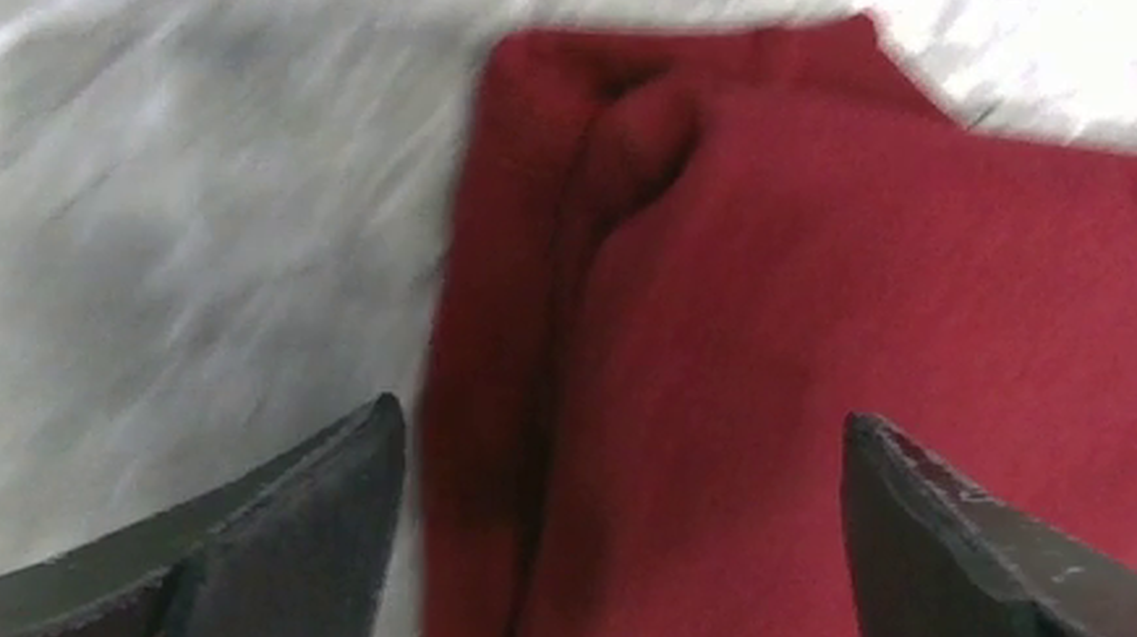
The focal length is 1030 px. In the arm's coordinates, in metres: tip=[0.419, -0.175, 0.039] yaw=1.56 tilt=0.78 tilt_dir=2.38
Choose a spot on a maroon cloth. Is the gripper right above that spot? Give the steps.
Maroon cloth: pixel (730, 244)
Spot straight below the gripper: (611, 424)
Error right in the image ~ 0.021 m
Error up in the image ~ 0.025 m
Image right, in the arm's axes = (cos(yaw), sin(yaw)) = (cos(1.56), sin(1.56)) = (0.011, 1.000)
Image up, in the arm's axes = (-sin(yaw), cos(yaw)) = (-1.000, 0.011)
Move = error right * image right + error up * image up = 0.021 * (0.011, 1.000) + 0.025 * (-1.000, 0.011) = (-0.025, 0.021) m
Goal = tip + move = (0.419, -0.175) + (-0.025, 0.021) = (0.394, -0.154) m
Length of the move = sqrt((-0.025)**2 + 0.021**2) = 0.033 m
Lined up (within 0.02 m)? 0.033 >= 0.02, so no
